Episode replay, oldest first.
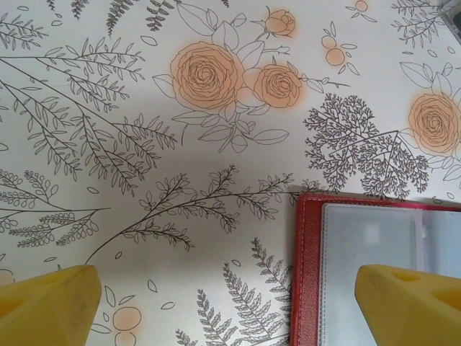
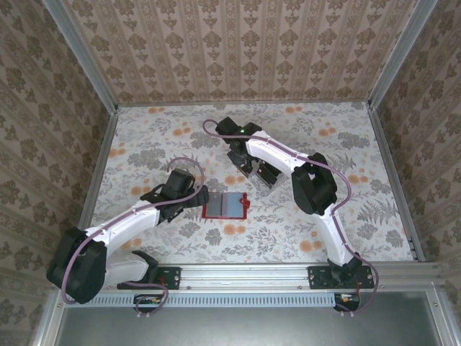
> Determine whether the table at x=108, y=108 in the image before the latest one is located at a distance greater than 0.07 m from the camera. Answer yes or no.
yes
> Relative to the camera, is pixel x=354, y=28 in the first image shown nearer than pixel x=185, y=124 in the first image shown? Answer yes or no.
no
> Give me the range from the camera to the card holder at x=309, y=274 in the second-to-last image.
0.145 m
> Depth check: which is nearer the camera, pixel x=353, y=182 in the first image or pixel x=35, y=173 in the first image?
pixel x=35, y=173 in the first image
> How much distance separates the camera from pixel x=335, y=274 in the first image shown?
0.146 m
